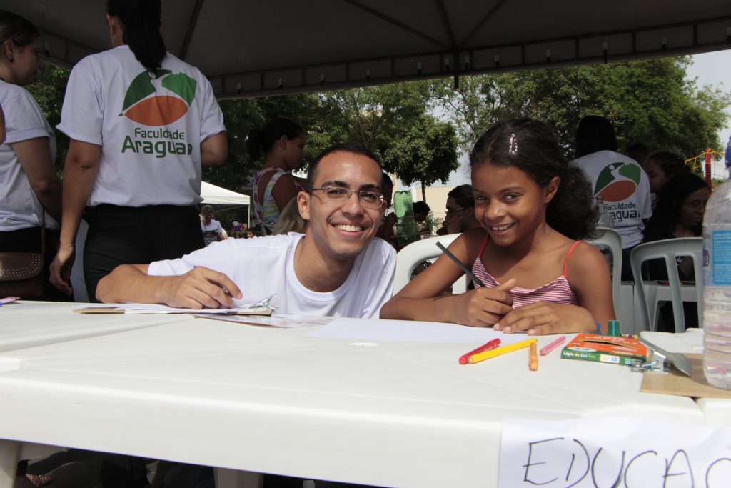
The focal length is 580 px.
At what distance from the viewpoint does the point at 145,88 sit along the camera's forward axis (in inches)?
104

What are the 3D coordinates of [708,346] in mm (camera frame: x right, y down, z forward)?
(494, 148, 834)

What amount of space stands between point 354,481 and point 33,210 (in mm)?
2489

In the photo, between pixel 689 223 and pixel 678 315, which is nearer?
pixel 678 315

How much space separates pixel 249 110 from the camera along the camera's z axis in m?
17.0

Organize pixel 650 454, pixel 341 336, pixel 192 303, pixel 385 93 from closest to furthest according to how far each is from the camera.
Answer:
pixel 650 454
pixel 341 336
pixel 192 303
pixel 385 93

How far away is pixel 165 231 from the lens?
8.61ft

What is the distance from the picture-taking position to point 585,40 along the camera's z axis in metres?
5.48

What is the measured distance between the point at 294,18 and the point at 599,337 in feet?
16.5

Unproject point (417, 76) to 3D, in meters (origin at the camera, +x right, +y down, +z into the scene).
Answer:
(0.54, -1.73, 5.99)

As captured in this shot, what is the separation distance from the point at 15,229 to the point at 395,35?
4.09m

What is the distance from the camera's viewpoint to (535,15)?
5207mm

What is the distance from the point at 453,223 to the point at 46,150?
422 centimetres

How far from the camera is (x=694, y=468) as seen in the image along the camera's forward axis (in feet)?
2.02

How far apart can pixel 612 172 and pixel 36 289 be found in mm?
3608

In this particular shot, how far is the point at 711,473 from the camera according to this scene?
24.1 inches

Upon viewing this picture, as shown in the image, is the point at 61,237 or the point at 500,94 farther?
the point at 500,94

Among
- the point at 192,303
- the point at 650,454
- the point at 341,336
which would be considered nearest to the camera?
the point at 650,454

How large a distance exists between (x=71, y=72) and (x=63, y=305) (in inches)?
47.1

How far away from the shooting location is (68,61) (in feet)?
17.7

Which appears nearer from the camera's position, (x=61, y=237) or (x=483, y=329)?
(x=483, y=329)

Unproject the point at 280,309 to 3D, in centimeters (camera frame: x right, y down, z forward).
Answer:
(-31, 24, 213)

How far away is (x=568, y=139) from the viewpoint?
26.0m
